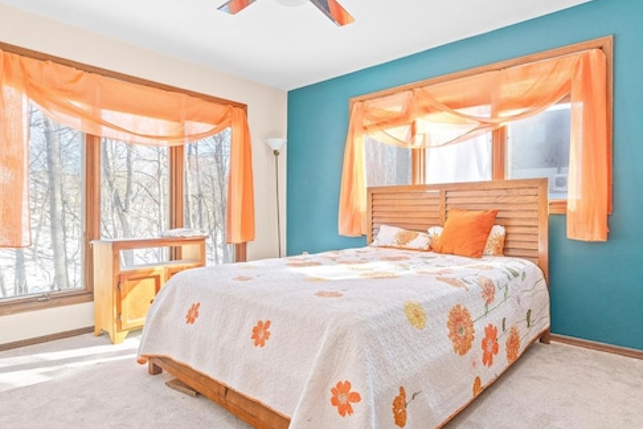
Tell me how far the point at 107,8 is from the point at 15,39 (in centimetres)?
70

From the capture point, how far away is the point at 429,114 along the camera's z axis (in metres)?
3.45

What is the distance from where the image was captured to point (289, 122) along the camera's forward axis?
15.9ft

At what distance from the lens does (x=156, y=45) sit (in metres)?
3.49

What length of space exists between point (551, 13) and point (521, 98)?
2.09 feet

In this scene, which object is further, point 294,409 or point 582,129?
point 582,129

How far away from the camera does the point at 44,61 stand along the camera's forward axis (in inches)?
116

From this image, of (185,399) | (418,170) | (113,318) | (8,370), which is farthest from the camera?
(418,170)

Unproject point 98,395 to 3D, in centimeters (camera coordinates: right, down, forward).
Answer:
(-116, 94, 207)

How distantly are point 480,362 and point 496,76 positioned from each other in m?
2.25

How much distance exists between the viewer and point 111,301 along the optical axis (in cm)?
292

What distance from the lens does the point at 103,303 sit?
9.90 feet

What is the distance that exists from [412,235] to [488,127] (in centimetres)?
106

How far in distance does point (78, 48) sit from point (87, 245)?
158cm

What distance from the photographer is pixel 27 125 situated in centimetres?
286

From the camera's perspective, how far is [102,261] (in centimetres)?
305

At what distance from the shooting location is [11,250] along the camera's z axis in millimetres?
2927

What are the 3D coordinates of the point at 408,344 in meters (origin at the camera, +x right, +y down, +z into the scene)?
(0.32, 0.48, 1.44)

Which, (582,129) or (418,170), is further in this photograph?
(418,170)

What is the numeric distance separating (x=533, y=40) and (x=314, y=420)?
306 cm

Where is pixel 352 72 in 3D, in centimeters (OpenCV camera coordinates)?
(34, -152, 417)

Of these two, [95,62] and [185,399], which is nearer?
[185,399]

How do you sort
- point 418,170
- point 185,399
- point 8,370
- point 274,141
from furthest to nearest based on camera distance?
point 274,141, point 418,170, point 8,370, point 185,399
